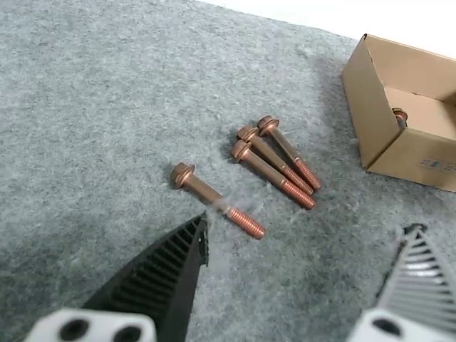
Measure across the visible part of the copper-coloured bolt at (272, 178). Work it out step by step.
Physical size ≈ 7.2 cm
Edge pixels: (235, 144), (306, 208)
Size in the image = √((306 − 235)² + (208 − 144)²) = 96 px
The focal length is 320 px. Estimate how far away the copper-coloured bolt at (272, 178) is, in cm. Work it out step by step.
Distance = focal length × physical size / size in the image = 320 × 7.2 / 96 = 24.0 cm
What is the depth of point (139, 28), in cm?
34.4
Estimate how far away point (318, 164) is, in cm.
27.7
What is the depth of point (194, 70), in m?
0.320
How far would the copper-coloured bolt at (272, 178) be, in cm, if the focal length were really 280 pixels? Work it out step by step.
Distance = focal length × physical size / size in the image = 280 × 7.2 / 96 = 21.0 cm
